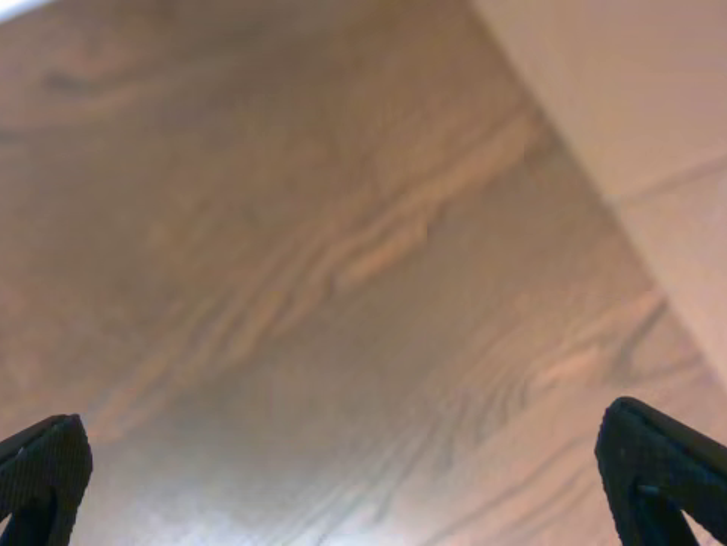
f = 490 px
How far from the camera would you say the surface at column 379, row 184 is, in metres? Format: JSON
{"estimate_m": 0.450}
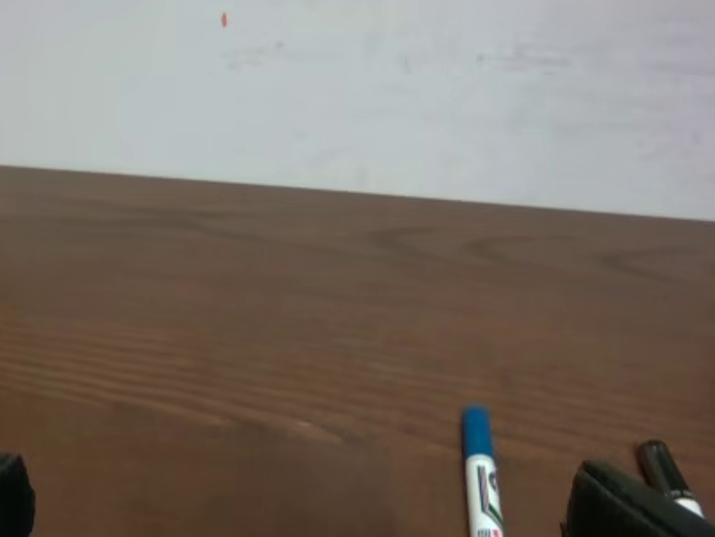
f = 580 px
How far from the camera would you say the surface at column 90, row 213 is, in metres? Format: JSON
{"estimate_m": 0.574}
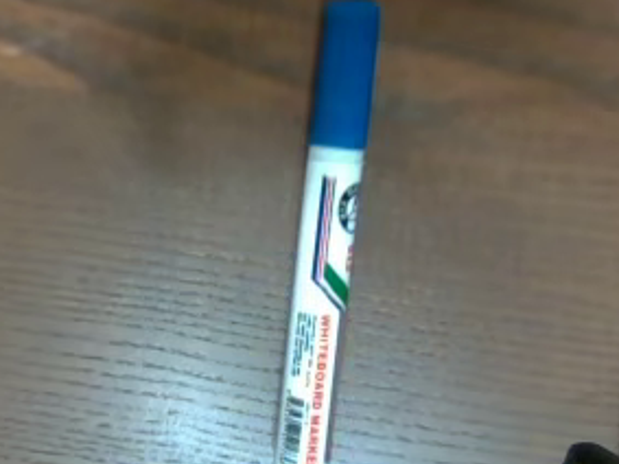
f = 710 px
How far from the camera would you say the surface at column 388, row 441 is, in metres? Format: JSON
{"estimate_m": 0.213}
